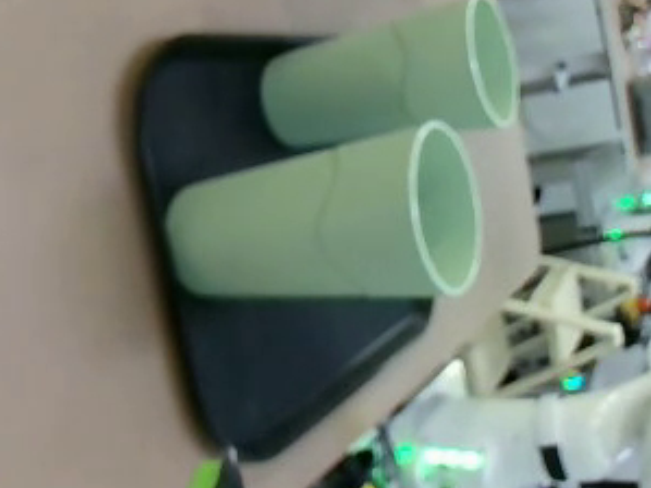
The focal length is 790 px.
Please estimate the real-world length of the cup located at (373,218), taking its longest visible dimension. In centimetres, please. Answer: I make the cup located at (373,218) about 17.3 cm.
